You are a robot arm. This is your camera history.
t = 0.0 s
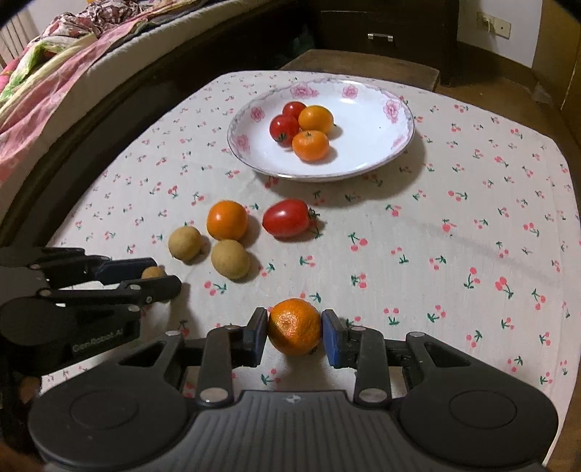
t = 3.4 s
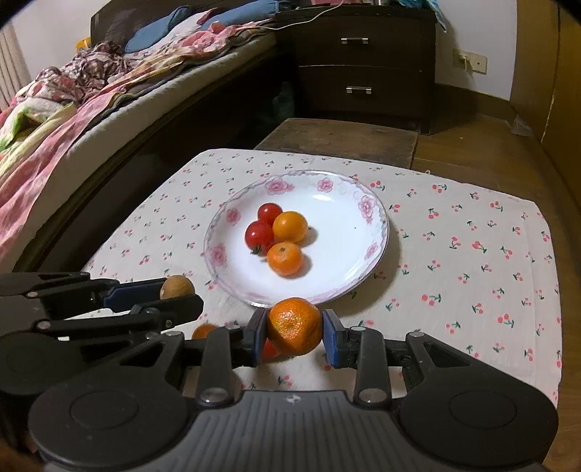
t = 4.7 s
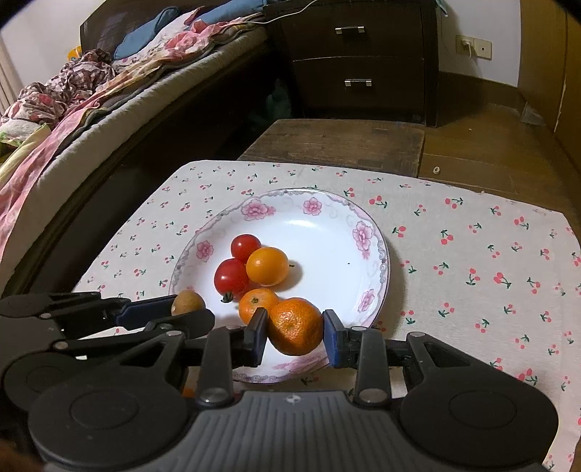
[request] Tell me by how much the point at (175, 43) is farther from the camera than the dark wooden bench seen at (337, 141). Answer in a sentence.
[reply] Subtracting the depth of the dark wooden bench seen at (337, 141) from that of the point at (175, 43) gives 0.168 m.
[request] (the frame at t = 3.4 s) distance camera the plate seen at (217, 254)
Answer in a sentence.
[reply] The plate seen at (217, 254) is at a depth of 0.274 m.
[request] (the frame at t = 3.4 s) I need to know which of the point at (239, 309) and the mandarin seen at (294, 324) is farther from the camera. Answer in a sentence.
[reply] Comparing the mandarin seen at (294, 324) and the point at (239, 309), the more distant object is the point at (239, 309).
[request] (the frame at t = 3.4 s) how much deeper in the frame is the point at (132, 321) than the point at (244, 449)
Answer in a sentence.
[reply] With the point at (244, 449) set to zero depth, the point at (132, 321) sits at 0.076 m.
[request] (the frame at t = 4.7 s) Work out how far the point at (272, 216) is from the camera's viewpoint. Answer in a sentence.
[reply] The point at (272, 216) has a depth from the camera of 0.278 m.
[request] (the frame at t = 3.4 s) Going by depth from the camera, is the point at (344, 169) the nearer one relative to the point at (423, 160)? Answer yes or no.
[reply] Yes.
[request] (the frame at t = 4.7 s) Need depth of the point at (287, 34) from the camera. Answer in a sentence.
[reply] The depth at the point at (287, 34) is 0.700 m.
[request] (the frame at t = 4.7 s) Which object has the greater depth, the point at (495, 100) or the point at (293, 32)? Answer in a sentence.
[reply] Between the point at (495, 100) and the point at (293, 32), the one lying at greater depth is the point at (495, 100).
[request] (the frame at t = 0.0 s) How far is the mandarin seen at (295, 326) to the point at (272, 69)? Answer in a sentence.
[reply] The real-world distance between the mandarin seen at (295, 326) and the point at (272, 69) is approximately 0.857 m.
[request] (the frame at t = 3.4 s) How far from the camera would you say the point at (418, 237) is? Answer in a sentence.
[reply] The estimated depth of the point at (418, 237) from the camera is 0.272 m.
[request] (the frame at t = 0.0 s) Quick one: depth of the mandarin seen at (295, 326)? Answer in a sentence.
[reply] The distance between the lens and the mandarin seen at (295, 326) is 0.132 m.
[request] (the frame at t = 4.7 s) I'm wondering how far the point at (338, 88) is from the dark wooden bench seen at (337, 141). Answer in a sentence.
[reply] Measured point to point, the dark wooden bench seen at (337, 141) and the point at (338, 88) are 0.609 m apart.
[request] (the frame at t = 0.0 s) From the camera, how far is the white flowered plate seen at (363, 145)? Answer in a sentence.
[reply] The white flowered plate seen at (363, 145) lies at roughly 0.251 m from the camera.
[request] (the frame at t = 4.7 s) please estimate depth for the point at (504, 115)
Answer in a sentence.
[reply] Relative to the camera, the point at (504, 115) sits at a depth of 0.802 m.
